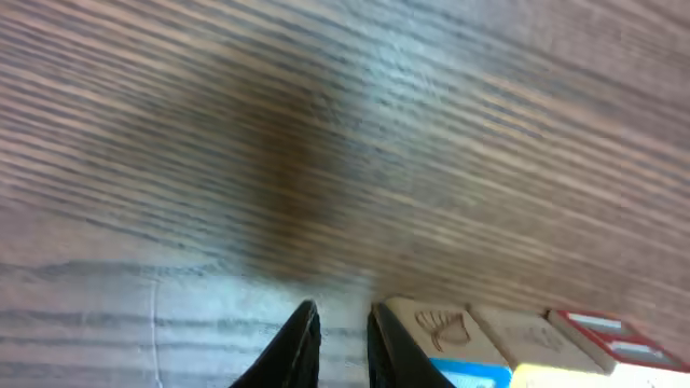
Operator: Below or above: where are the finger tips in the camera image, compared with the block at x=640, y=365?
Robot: Above.
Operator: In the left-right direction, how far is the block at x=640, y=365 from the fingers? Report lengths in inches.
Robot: 3.2 inches right.
